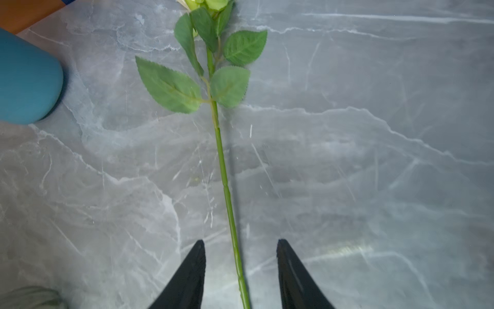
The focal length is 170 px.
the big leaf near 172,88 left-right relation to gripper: left
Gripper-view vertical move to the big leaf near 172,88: up
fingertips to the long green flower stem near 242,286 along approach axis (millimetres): 16
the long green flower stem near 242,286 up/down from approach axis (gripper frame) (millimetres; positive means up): -68
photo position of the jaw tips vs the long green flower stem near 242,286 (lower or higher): higher
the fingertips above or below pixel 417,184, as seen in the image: below
